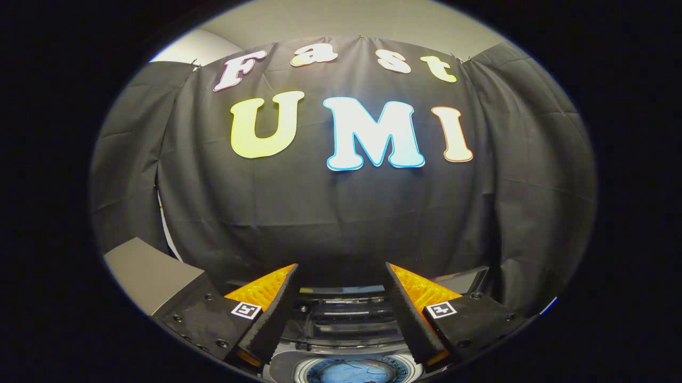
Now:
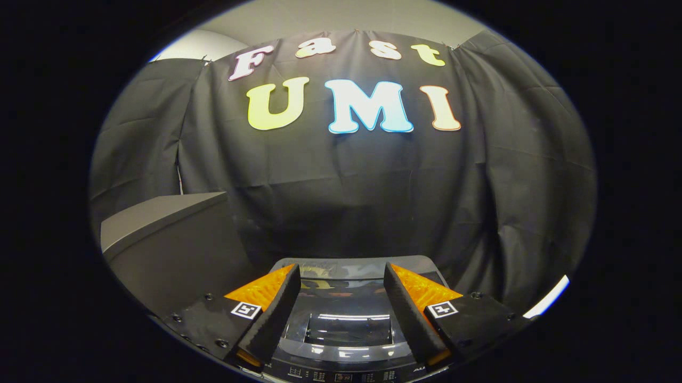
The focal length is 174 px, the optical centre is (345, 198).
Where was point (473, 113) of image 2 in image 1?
[483, 138]
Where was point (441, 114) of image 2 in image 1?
[453, 142]
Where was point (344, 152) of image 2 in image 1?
[346, 193]
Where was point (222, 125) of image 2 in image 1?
[203, 147]
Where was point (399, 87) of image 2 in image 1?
[410, 109]
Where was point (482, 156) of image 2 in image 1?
[490, 186]
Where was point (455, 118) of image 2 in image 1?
[467, 147]
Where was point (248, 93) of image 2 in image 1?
[232, 109]
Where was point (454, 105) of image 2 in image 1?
[466, 130]
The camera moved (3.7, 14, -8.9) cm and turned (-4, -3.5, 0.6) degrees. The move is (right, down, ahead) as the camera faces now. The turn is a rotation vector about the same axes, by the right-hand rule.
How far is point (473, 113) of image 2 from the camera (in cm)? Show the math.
In image 1: (483, 138)
Lens distortion: too large to triangulate
Depth ≈ 61.6 cm
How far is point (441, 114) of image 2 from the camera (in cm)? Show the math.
In image 1: (453, 142)
Lens distortion: too large to triangulate
Depth ≈ 64.4 cm
